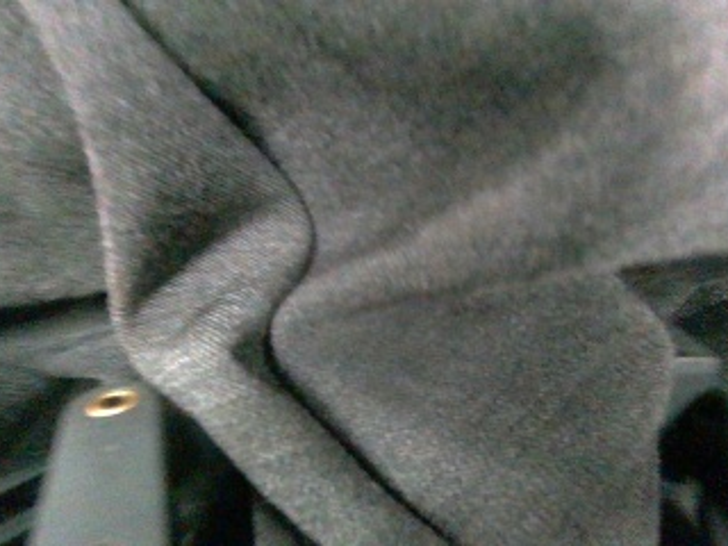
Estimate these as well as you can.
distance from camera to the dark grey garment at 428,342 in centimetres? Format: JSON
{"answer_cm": 7.3}
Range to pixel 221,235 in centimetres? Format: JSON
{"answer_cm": 8.0}
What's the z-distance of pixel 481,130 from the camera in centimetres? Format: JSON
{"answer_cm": 7.4}
